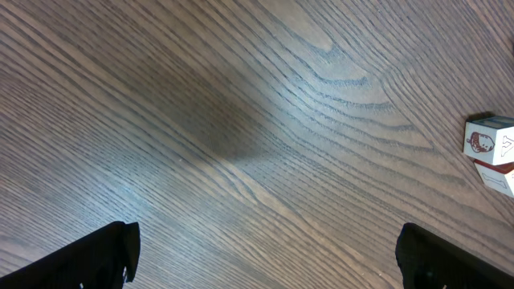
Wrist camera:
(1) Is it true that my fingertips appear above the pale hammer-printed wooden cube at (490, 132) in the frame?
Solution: No.
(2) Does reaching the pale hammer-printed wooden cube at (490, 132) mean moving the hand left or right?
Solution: Should be right.
